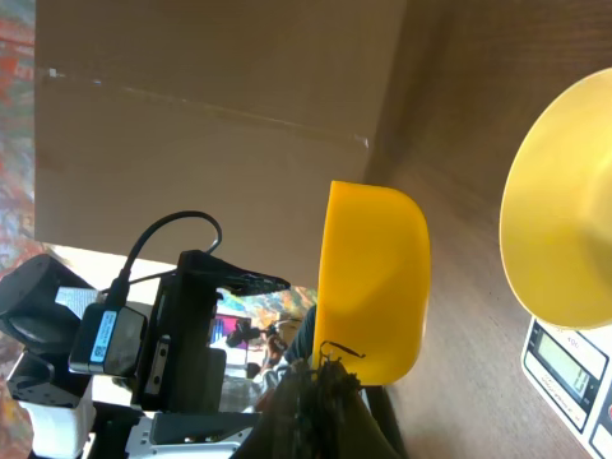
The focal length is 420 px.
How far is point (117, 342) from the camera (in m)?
0.259
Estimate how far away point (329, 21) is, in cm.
88.4
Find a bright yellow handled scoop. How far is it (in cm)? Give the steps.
Pixel: (371, 281)
Edge pixels: (318, 279), (429, 293)
Apparent size = sqrt((429 - 318)**2 + (293 - 279)**2) = 112 px
Real size ~ 3.5 cm
Distance = focal length * real size / apparent size = 420 * 3.5 / 112 = 13.1 cm
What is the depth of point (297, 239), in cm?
106.0
